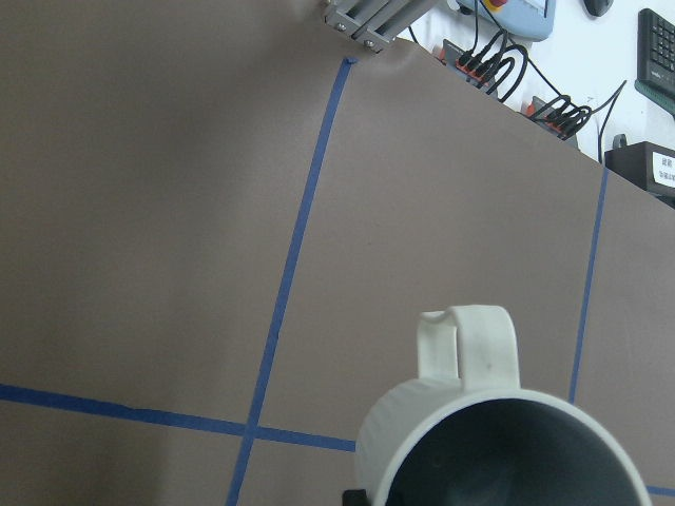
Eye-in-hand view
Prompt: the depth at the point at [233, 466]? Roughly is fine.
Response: approx. 40 centimetres

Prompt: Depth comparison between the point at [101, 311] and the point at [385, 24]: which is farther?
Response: the point at [385, 24]

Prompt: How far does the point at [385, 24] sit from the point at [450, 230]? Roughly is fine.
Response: approx. 21 centimetres

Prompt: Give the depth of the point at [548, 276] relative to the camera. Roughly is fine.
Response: approx. 59 centimetres

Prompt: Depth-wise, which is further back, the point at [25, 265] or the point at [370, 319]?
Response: the point at [370, 319]

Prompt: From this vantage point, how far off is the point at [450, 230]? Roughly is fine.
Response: approx. 52 centimetres

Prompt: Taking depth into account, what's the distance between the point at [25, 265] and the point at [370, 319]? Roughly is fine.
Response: approx. 28 centimetres

